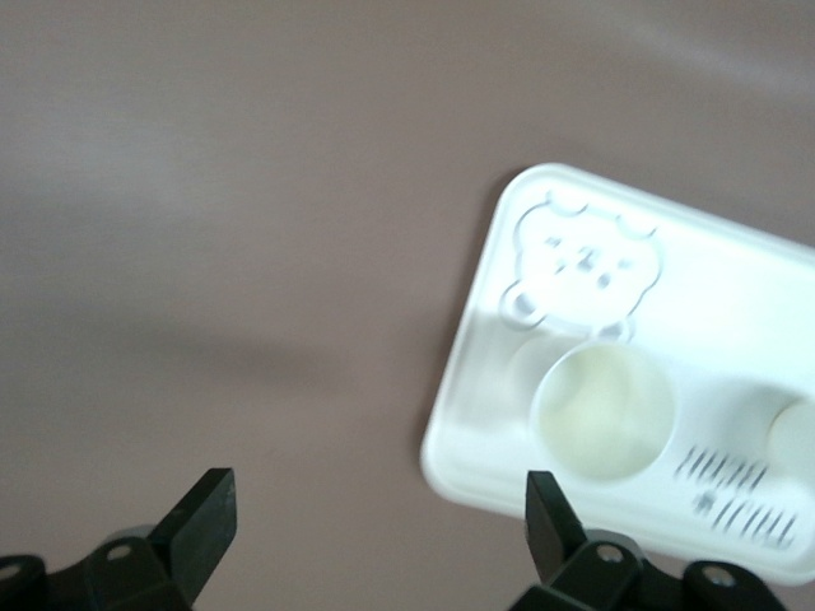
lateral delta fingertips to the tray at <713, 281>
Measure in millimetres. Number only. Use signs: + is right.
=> 212
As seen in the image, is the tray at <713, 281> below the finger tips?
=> no
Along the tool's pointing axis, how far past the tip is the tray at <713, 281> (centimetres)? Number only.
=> 17.1
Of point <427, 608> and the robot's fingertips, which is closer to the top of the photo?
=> the robot's fingertips
